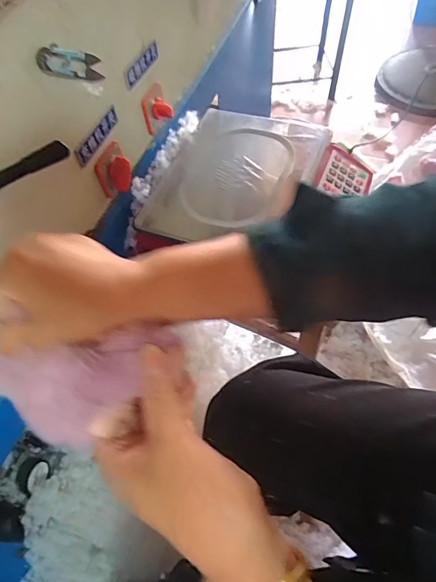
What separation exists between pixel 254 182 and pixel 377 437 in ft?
1.316

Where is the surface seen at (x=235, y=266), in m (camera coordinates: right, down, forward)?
(0.011, -0.016, 0.274)

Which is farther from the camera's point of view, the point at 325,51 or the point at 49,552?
the point at 325,51

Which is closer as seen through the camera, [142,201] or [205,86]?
[142,201]

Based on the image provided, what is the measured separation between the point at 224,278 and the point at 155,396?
0.287 feet

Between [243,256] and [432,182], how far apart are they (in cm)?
13.3

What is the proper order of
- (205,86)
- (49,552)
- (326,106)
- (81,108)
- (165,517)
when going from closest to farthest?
1. (165,517)
2. (81,108)
3. (49,552)
4. (205,86)
5. (326,106)

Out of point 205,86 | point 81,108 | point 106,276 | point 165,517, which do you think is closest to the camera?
point 165,517

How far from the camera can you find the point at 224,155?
66.9 centimetres

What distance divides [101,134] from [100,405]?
42.5 cm

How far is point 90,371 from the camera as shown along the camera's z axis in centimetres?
24.1

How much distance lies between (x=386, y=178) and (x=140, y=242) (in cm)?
86.2

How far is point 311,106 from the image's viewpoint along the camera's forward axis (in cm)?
157.5

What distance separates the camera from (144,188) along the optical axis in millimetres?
631

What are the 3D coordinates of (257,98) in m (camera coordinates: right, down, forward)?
(0.144, -0.705, 1.527)

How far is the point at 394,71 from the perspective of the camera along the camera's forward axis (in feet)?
5.222

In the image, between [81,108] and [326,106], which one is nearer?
[81,108]

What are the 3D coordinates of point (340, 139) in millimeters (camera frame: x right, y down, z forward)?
(411, -508, 1397)

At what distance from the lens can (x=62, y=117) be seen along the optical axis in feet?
1.593

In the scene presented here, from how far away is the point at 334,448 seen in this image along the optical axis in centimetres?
40.1

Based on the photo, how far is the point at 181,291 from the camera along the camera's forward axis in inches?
10.37

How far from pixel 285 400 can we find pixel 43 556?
1.476ft

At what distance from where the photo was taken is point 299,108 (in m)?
1.573
